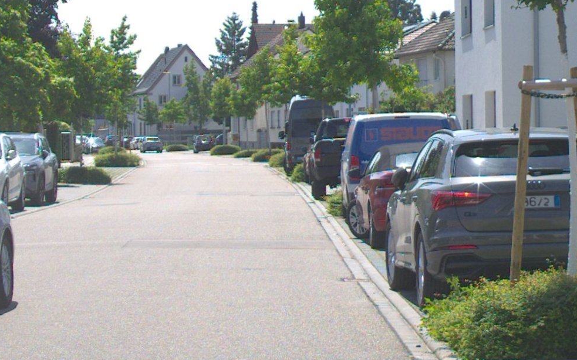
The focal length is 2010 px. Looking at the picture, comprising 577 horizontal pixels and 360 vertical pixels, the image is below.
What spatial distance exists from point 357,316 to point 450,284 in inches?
36.8

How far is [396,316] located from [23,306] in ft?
11.4

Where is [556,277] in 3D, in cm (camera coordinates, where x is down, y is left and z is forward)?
(78, -216, 1627)

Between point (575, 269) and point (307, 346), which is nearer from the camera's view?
point (575, 269)

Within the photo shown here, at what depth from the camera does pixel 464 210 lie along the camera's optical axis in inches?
671

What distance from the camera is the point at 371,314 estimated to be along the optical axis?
18.0 m

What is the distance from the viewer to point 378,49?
39.0 m

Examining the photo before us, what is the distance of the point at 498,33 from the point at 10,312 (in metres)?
30.6

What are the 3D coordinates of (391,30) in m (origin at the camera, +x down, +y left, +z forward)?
(-2.82, -1.95, 38.08)

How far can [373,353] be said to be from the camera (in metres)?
14.5

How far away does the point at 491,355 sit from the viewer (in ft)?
44.3

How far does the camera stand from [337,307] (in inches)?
736

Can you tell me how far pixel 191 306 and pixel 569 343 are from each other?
19.4ft

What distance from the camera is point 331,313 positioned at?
1802cm

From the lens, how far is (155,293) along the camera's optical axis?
20428mm

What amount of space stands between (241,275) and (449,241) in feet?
21.6

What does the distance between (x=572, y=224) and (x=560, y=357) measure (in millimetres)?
3575

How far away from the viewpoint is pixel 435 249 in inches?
708

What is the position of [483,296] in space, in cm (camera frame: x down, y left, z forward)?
(86, -144, 1489)
